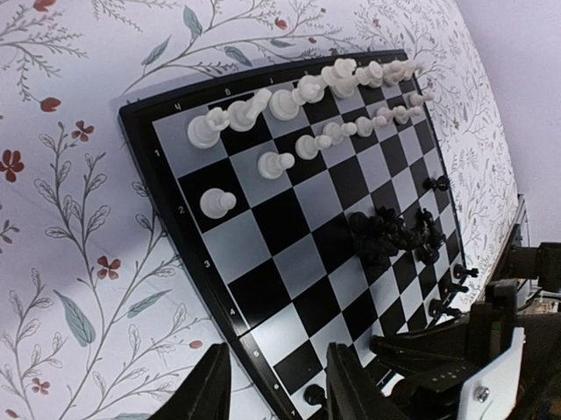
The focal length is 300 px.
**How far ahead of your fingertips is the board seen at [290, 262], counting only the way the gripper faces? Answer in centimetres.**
8.5 centimetres

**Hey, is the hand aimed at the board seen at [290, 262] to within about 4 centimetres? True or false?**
true

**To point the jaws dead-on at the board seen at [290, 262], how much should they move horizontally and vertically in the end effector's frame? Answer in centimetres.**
0.7 centimetres to the right / 2.2 centimetres down

